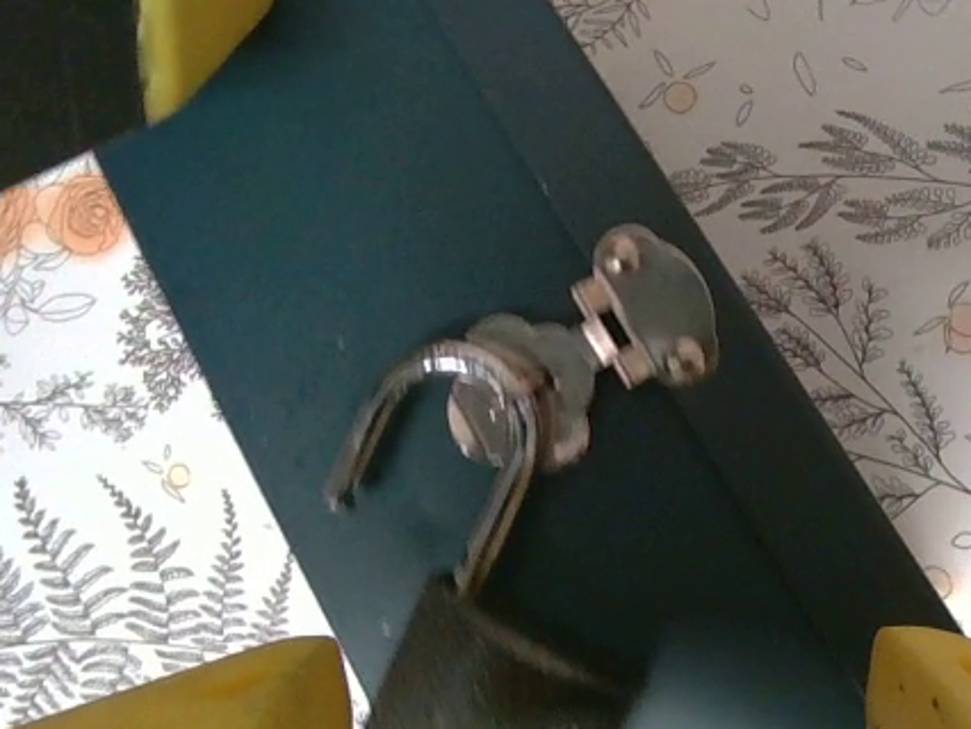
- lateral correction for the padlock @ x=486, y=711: left
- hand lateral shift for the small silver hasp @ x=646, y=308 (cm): 0.6 right
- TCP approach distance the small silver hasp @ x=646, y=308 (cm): 3.8
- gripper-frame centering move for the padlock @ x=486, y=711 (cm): 1.5 left / 2.1 down
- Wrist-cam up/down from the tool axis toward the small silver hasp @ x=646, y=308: up
